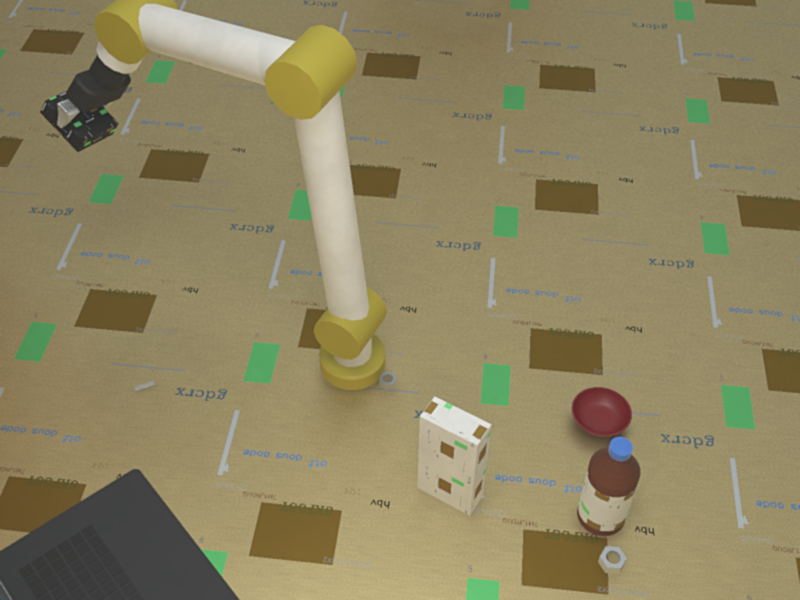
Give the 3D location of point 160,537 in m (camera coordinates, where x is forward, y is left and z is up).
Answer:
(1.428, 0.338, -0.335)

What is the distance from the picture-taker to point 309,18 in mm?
2335

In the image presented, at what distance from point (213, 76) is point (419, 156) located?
0.514 meters

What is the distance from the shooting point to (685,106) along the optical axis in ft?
6.954

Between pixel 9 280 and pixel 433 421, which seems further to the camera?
pixel 9 280

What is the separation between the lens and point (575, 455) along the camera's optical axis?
153.7 centimetres

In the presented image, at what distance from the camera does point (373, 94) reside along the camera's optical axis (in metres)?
2.142

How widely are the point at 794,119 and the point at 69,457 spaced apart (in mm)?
1555

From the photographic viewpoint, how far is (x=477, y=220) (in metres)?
1.884

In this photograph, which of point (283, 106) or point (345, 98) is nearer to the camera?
point (283, 106)

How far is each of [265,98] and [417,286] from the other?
0.624 metres

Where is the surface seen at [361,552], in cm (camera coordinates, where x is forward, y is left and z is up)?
(142.7, 5.4, -35.6)

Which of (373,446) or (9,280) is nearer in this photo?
(373,446)

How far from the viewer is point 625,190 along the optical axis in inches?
76.45

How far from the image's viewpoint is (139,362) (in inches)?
65.11

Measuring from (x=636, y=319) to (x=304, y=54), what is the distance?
2.619 feet

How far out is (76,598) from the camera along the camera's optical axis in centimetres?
136.5
